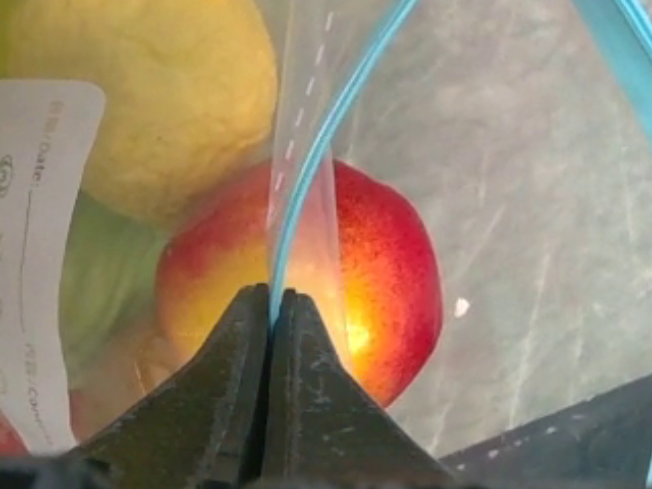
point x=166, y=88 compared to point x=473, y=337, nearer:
Point x=166, y=88.
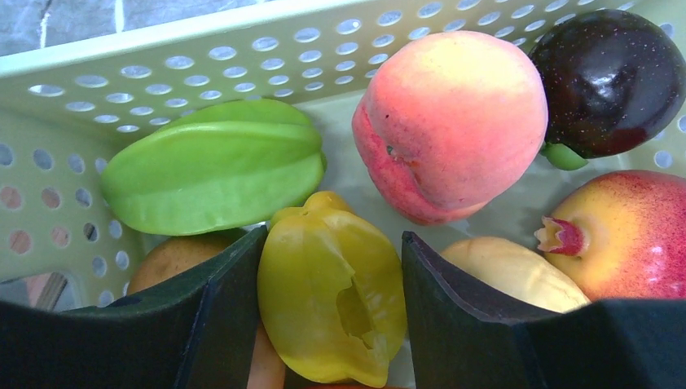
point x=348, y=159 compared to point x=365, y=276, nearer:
Point x=365, y=276.
